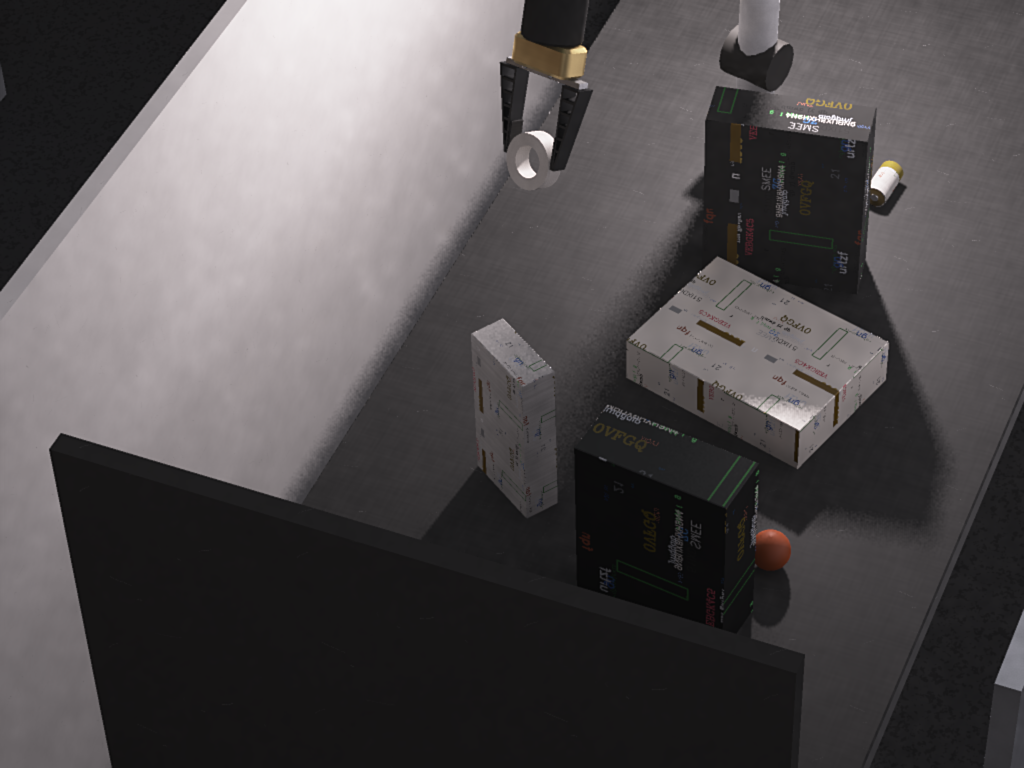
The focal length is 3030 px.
The distance from the box @ column 665, row 520 to the spot at column 709, row 343 is 0.35 m.
The distance from the spot at column 728, row 333 to the spot at column 498, row 361 is 0.31 m.
The distance from the spot at column 801, row 362 to the spot at column 506, row 150 is 0.37 m.
The distance from the spot at column 214, row 509 to the spot at column 12, row 289 is 0.53 m.
The distance between the lens and the box @ column 665, row 520 is 2.77 m.
The spot at column 709, row 343 sits deeper in the scene than the spot at column 214, row 509, by 0.65 m.
Looking through the camera, the spot at column 498, row 361 is about 2.88 m away.
The estimated depth of the spot at column 506, row 150 from the camera is 2.97 m.
